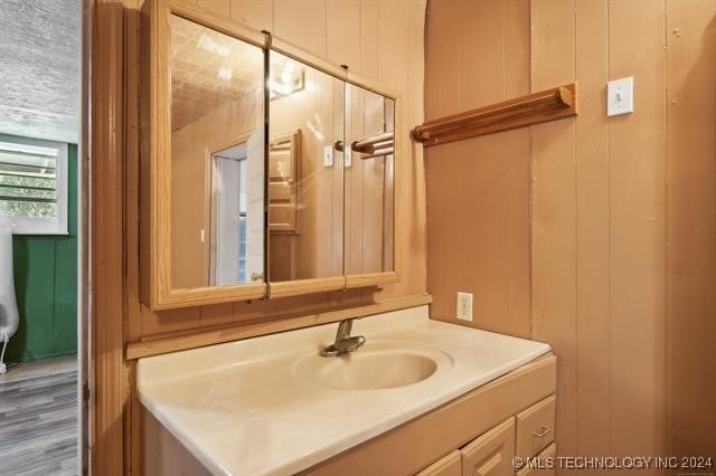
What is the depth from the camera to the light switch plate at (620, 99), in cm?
110.5
